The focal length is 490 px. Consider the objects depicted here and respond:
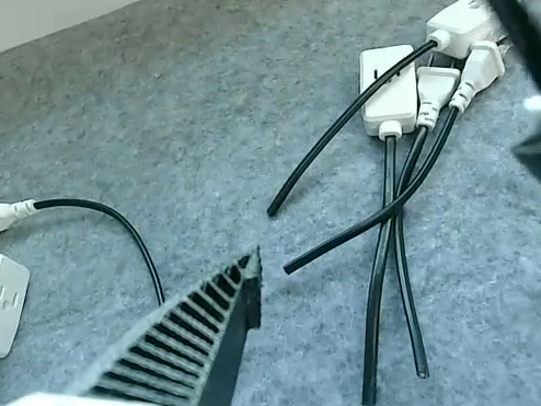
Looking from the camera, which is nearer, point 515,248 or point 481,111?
point 515,248

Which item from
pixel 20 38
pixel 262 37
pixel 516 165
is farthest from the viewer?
pixel 20 38

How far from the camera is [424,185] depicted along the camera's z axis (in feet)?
0.79

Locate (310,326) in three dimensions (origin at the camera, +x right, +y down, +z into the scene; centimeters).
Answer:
(1.8, 5.4, 21.8)

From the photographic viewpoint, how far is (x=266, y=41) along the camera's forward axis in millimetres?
342

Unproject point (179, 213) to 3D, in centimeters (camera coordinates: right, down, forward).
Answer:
(-5.0, 0.6, 27.3)

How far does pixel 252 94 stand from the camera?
0.31 meters

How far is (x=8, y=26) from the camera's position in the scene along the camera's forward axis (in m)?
0.44

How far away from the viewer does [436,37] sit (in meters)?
0.26

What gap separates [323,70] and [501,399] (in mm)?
207

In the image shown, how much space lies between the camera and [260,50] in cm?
33.7

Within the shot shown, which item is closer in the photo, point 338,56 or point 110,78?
point 338,56

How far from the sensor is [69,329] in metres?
0.25

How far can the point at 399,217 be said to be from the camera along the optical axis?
0.23m

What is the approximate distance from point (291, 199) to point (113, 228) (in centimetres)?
10.3

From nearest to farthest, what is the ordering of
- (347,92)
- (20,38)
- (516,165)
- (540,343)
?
1. (540,343)
2. (516,165)
3. (347,92)
4. (20,38)

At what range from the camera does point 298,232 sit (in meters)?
0.25

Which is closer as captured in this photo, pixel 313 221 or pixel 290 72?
pixel 313 221

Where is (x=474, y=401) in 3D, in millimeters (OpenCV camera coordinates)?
(76, 74, 185)

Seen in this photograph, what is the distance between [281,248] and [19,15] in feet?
1.15

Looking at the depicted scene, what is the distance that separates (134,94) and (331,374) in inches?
9.27

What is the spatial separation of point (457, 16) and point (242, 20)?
16.0cm

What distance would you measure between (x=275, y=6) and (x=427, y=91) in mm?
156
